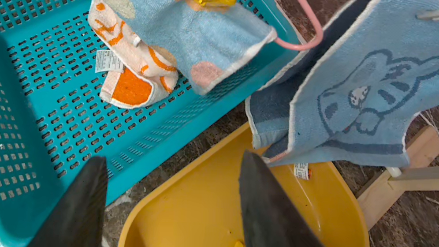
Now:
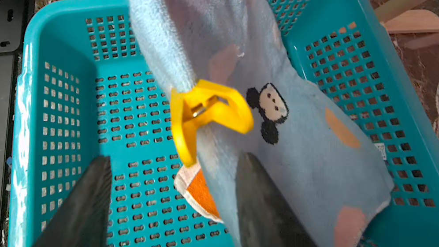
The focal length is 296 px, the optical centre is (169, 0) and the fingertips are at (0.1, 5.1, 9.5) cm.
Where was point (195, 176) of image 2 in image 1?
[116, 84]
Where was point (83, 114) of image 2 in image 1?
[3, 77]
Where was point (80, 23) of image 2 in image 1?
out of view
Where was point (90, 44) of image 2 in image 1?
out of view
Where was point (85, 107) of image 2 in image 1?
[3, 72]
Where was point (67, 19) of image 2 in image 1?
out of view
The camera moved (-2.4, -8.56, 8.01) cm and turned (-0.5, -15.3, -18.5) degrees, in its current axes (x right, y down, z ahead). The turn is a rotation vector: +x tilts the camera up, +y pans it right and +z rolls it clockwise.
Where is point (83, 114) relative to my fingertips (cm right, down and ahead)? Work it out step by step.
In image 1: (3, 77)
Lens distortion: small
With the camera's turn undone = (3, 77) rotated by (0.5, 15.3, 18.5) degrees = (81, 27)
Shift in y = 27 - 114 = -87 px
Pixels from centre = 27 - 0 = 27 px
Depth = (focal length · move down - pixels from centre · move ahead) / shift = (296 · (-8.56) - 27 · 8.01) / (-87) = (-2533.76 - 216.27) / (-87) = -2750.03 / (-87) = 31.6 cm
Right of the camera ≈ -9.1 cm
Down from the camera ≈ 11.4 cm
From the fingertips = (right, down, depth) - fingertips = (-9.1, 11.4, 31.6) - (0.1, 5.1, 9.5) = (-9.2, 6.3, 22.1) cm
Between the fingers? no
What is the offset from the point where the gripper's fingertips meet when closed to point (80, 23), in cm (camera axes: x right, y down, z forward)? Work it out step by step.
In image 1: out of view, so can't triangulate
Depth ≈ 29.1 cm
Right of the camera ≈ -8.7 cm
Down from the camera ≈ 2.1 cm
From the fingertips = (right, down, depth) - fingertips = (-8.7, 2.1, 29.1) - (0.1, 5.1, 9.5) = (-8.8, -3.0, 19.6) cm
Between the fingers? no
